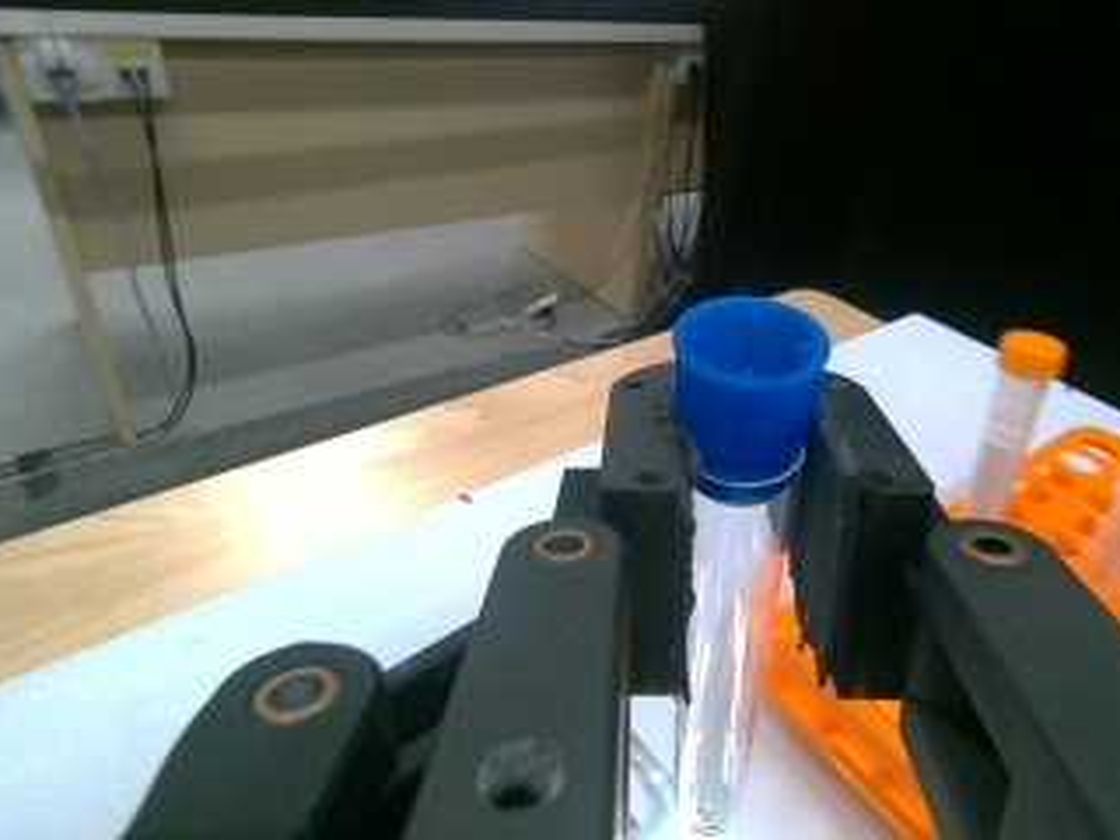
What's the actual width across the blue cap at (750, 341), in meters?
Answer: 0.015 m, roughly.
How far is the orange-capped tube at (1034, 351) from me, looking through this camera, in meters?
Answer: The camera is 0.266 m from the orange-capped tube at (1034, 351).
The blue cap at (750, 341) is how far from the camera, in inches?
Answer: 3.4 in, roughly.
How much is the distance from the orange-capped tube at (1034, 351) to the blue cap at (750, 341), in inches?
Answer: Best guess: 8.6 in.
